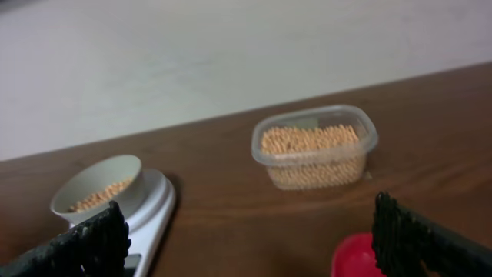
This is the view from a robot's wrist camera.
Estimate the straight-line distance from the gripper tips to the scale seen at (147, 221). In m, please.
0.286 metres.
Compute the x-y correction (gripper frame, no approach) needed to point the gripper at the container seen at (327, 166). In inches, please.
To center the container seen at (327, 166) on the tool axis, the gripper moves 4.1 inches to the right and 3.7 inches down.
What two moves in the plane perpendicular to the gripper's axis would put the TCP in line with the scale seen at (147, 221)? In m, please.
The alignment correction needed for the scale seen at (147, 221) in the gripper's frame is 0.131 metres to the left and 0.173 metres down.
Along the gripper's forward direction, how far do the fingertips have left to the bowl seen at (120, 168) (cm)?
26.6 centimetres forward.
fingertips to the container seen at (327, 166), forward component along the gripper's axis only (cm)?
20.1 centimetres or so.
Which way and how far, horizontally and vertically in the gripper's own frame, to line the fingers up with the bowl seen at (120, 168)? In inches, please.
The sideways and vertical offset from the gripper's axis to the bowl seen at (120, 168) is 7.8 inches to the left and 5.4 inches down.
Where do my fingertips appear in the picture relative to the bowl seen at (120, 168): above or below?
The fingertips appear below the bowl seen at (120, 168) in the picture.
